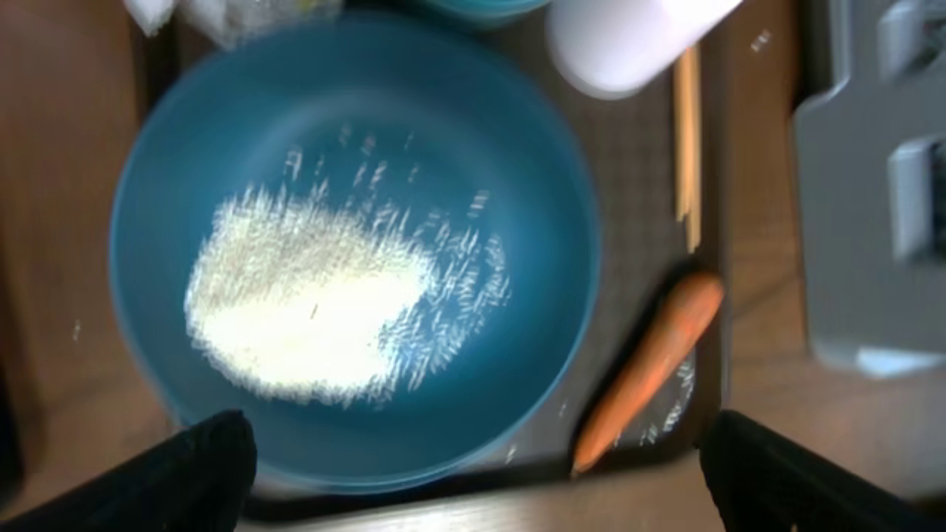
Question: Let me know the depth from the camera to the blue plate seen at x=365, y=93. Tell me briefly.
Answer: 23.2 cm, roughly.

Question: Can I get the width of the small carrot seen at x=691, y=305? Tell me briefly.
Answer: Approximately 2.0 cm.

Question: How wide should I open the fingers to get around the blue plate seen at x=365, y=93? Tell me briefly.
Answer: About 20.3 cm.

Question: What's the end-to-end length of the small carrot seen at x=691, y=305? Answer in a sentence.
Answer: I'd put the small carrot seen at x=691, y=305 at 13.1 cm.

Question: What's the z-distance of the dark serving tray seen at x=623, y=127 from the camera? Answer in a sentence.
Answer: The camera is 27.3 cm from the dark serving tray seen at x=623, y=127.

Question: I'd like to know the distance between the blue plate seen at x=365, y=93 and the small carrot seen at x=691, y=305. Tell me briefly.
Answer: 20.2 cm or so.

